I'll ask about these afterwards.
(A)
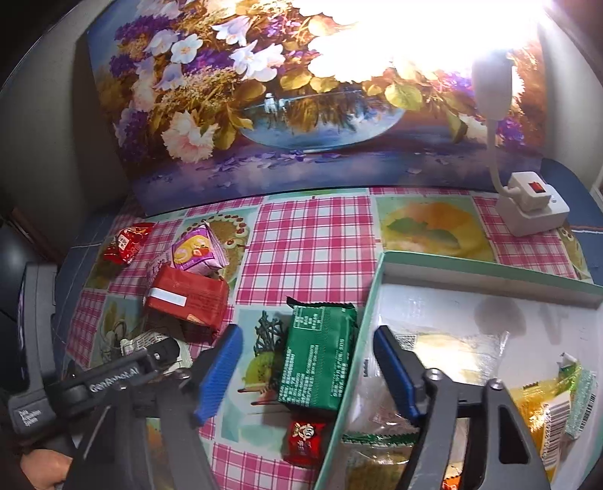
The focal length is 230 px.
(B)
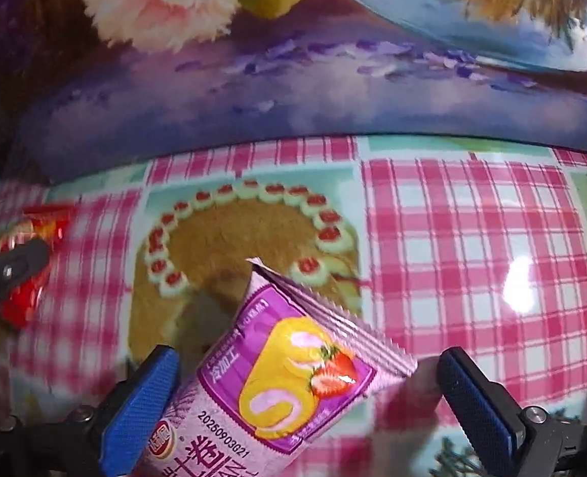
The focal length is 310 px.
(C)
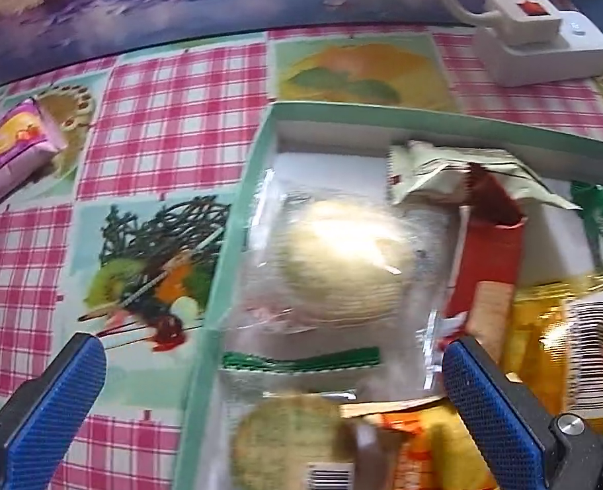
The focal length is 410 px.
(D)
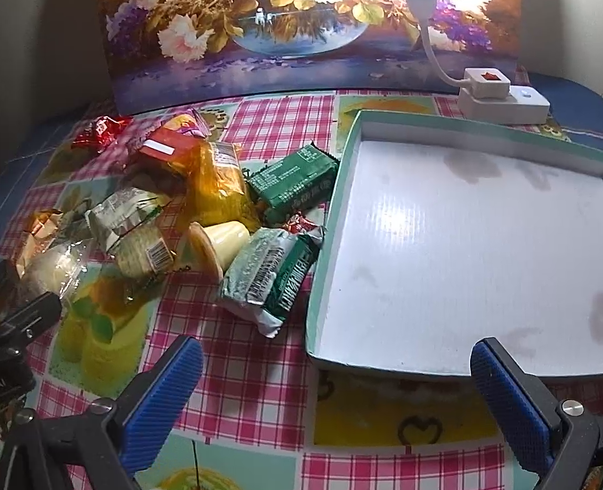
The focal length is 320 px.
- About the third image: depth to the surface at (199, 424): 0.151 meters
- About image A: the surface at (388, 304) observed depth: 0.167 meters
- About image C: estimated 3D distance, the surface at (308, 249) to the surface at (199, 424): 0.084 meters
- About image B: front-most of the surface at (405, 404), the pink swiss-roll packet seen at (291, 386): the pink swiss-roll packet seen at (291, 386)
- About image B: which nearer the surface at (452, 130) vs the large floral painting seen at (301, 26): the large floral painting seen at (301, 26)
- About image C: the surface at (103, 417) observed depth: 0.174 meters
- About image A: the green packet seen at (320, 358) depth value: 0.137 meters
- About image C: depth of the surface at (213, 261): 0.205 meters
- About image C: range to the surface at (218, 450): 0.161 meters
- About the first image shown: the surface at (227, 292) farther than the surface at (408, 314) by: 0.040 meters
